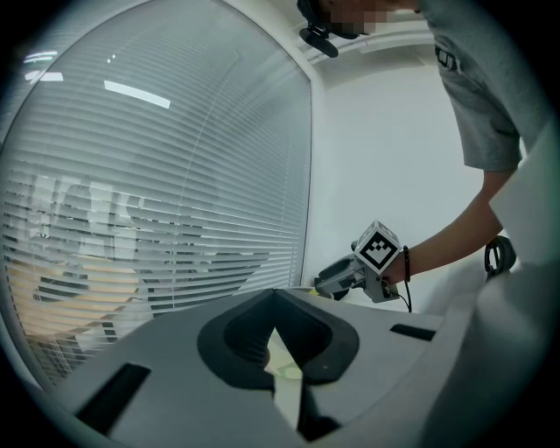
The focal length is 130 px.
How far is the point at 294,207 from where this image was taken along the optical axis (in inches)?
24.71

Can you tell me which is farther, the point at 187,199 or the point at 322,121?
the point at 322,121

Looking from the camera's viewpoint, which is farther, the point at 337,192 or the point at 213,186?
the point at 337,192

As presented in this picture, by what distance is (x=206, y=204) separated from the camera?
1.061 feet

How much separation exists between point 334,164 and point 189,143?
71.2cm

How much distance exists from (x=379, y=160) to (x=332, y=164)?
0.27 m

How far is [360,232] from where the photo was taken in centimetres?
61.1

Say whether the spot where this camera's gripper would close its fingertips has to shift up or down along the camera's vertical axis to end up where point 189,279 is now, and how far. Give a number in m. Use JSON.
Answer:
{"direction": "down", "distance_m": 0.090}

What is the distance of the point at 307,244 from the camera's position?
702mm

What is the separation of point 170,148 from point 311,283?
0.81 metres

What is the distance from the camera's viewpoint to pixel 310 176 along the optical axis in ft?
2.46

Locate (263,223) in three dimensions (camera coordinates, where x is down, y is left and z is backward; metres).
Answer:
(0.002, 0.059, -0.481)

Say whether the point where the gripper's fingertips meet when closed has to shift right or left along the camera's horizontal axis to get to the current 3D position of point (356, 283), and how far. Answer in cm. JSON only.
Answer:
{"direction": "right", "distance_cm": 16.0}

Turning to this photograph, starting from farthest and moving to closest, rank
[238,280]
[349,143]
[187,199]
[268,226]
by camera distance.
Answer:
[349,143] → [268,226] → [238,280] → [187,199]

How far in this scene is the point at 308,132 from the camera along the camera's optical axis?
757 millimetres

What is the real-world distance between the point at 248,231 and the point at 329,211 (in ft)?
1.56

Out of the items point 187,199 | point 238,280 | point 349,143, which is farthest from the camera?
point 349,143

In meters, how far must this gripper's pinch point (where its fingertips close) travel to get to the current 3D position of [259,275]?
0.39

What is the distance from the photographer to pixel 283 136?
1.854 feet

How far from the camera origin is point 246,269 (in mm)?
418

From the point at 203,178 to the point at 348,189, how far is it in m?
0.67

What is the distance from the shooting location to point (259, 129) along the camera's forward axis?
44.9 cm

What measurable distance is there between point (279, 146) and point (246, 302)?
60.9cm

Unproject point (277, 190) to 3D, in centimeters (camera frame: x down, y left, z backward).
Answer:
(-13.6, 0.8, -53.8)

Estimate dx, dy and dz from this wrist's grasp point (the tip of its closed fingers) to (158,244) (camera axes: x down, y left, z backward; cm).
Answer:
(-0.5, 27.9, -12.4)

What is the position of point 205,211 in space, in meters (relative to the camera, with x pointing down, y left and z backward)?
(-0.031, 0.196, -0.321)

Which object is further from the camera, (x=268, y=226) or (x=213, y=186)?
(x=268, y=226)
